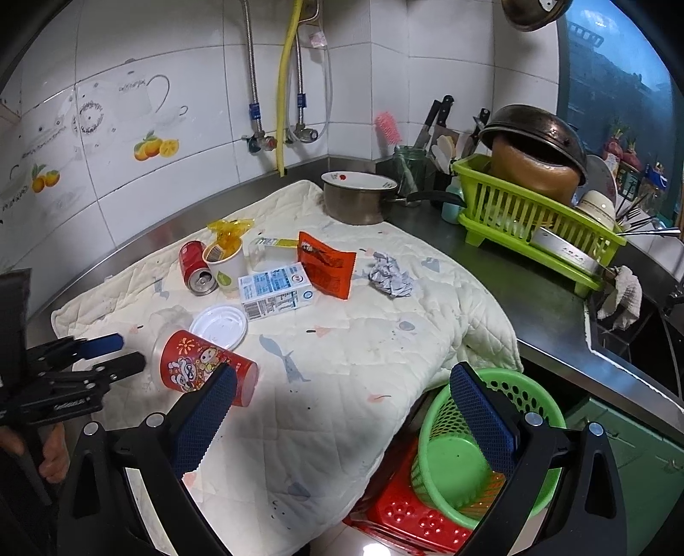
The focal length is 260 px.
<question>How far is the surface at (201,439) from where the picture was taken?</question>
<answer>Roughly 74 mm.</answer>
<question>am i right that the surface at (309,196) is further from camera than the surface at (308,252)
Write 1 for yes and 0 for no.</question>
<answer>1</answer>
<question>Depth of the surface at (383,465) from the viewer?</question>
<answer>Roughly 546 mm.</answer>
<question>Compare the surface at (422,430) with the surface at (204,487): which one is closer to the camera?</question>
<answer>The surface at (204,487).</answer>
